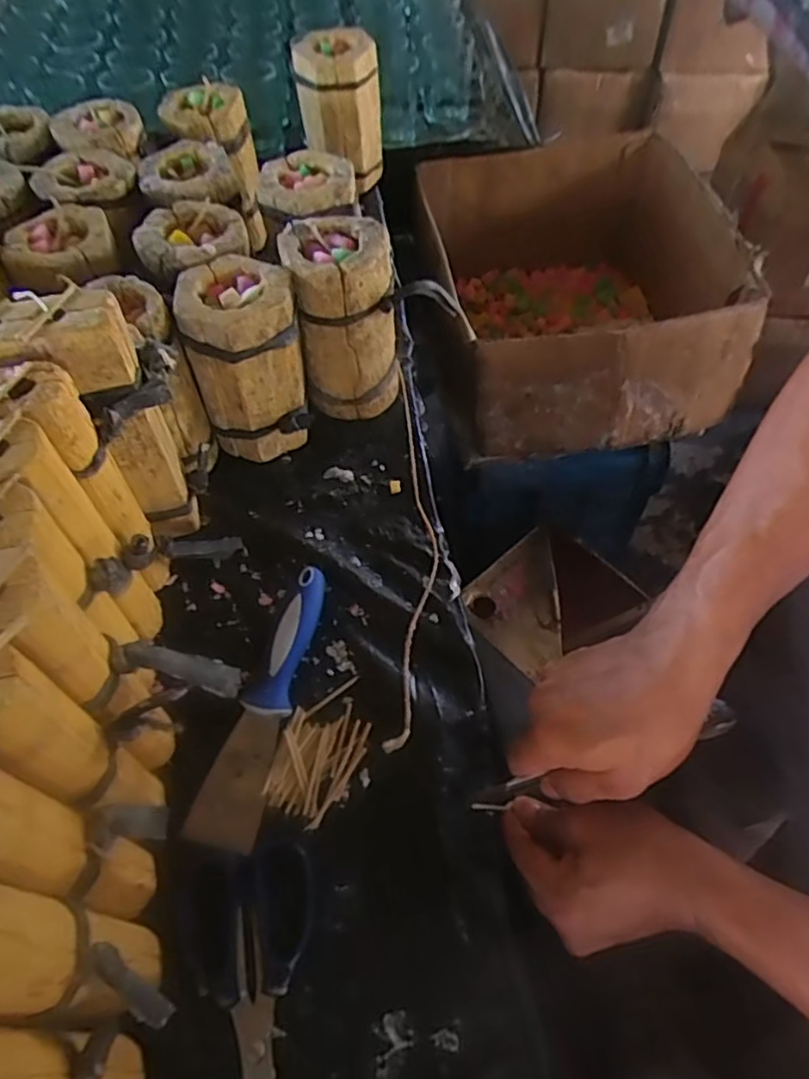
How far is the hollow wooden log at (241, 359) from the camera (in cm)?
57.5
